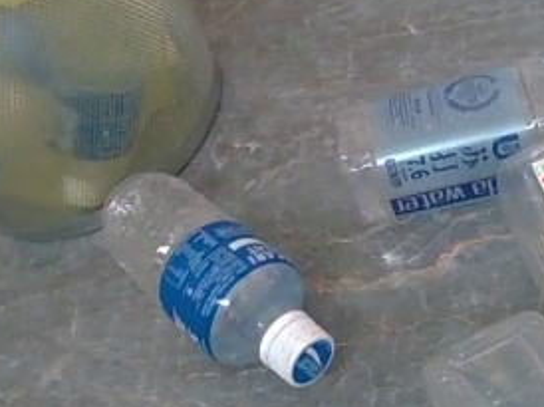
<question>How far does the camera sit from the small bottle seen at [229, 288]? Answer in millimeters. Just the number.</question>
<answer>374</answer>
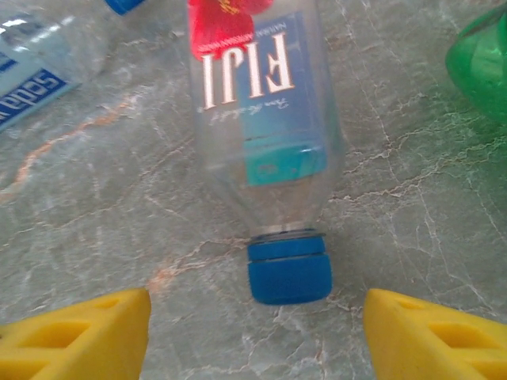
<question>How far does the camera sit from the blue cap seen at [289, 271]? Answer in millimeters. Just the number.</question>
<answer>105</answer>
